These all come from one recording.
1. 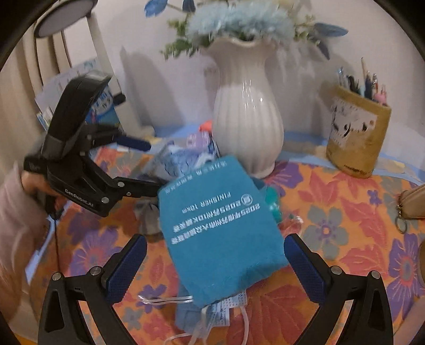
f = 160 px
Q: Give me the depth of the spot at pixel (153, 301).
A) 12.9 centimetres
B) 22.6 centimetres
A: A) 12.9 centimetres
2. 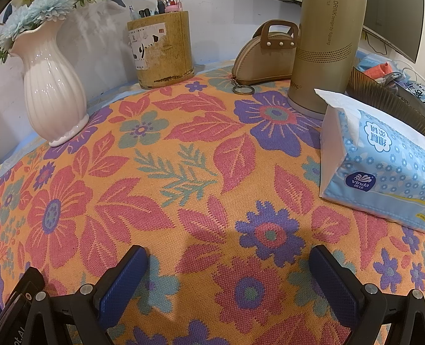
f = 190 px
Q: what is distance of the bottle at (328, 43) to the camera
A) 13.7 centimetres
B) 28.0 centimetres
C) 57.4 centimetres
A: A) 13.7 centimetres
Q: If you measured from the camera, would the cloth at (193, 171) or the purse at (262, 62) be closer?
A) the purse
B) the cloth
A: B) the cloth
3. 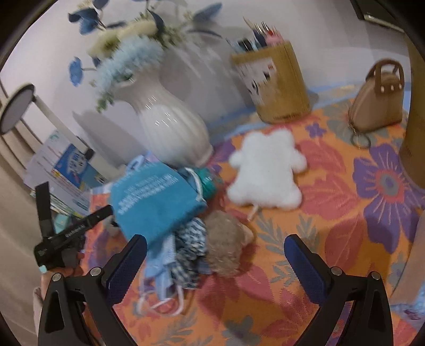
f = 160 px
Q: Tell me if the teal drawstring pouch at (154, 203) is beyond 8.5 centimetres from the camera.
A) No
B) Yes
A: B) Yes
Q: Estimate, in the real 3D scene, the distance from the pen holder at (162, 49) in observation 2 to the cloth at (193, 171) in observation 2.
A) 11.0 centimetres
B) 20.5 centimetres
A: B) 20.5 centimetres
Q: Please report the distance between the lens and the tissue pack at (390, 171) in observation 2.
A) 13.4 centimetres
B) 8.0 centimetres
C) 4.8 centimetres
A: B) 8.0 centimetres
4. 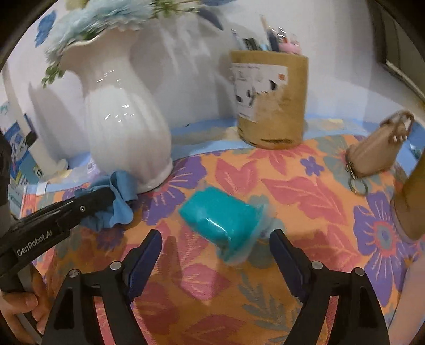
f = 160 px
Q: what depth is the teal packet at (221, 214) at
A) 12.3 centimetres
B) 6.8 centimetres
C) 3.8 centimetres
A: A) 12.3 centimetres
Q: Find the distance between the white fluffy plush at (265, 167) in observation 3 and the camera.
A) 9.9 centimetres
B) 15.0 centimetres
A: B) 15.0 centimetres
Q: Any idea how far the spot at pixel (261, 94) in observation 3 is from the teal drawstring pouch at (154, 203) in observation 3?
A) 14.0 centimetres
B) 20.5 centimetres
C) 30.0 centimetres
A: B) 20.5 centimetres
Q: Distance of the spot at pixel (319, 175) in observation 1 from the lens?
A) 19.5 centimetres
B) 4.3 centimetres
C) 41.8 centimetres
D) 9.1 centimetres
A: A) 19.5 centimetres
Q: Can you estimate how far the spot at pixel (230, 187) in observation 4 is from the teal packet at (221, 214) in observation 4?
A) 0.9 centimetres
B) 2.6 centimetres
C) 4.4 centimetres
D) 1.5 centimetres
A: C) 4.4 centimetres
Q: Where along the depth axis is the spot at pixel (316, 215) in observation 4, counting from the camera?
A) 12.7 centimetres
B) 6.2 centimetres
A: A) 12.7 centimetres
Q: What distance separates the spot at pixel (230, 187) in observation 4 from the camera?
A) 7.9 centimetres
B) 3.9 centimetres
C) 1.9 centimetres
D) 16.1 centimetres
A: D) 16.1 centimetres
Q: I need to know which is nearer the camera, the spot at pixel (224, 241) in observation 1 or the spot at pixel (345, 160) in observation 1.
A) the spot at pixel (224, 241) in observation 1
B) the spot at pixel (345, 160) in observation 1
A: A) the spot at pixel (224, 241) in observation 1
